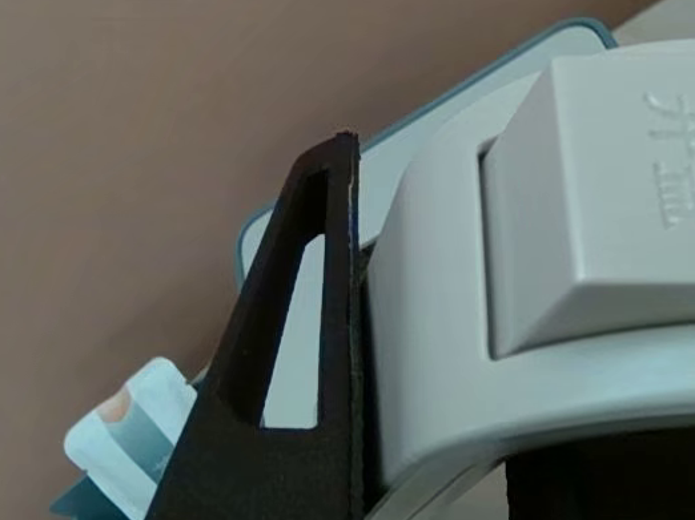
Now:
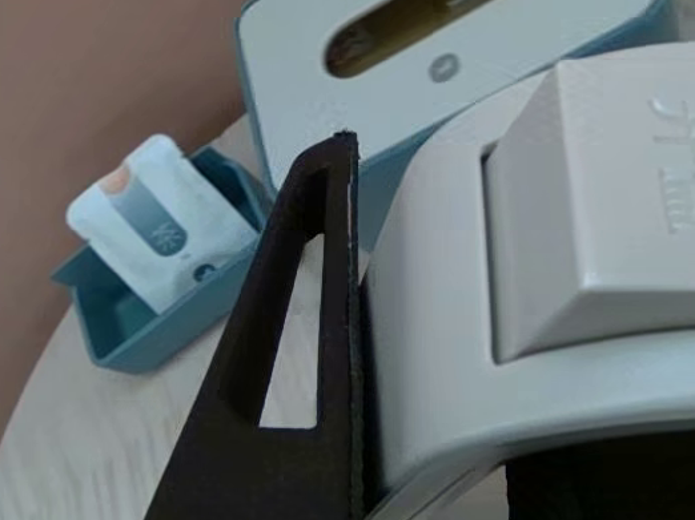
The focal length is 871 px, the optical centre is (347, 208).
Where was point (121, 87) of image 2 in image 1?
[126, 298]
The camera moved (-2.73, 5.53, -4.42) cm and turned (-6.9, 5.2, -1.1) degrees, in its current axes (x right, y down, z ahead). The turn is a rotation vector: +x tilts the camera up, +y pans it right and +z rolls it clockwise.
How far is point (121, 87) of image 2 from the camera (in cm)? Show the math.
In image 1: (126, 298)
Lens distortion: small
Without the rotation = (126, 298) rotated by (6.9, -5.2, 1.1) degrees = (40, 189)
Disparity in y = 189 - 87 = 102 px
Pixels from centre = 189 - 208 = -19 px
Depth = (focal length * move down - pixels from centre * move ahead) / disparity = (871 * 5.53 - (-19) * (-4.42)) / 102 = (4816.63 - 83.98) / 102 = 4732.65 / 102 = 46.4 cm
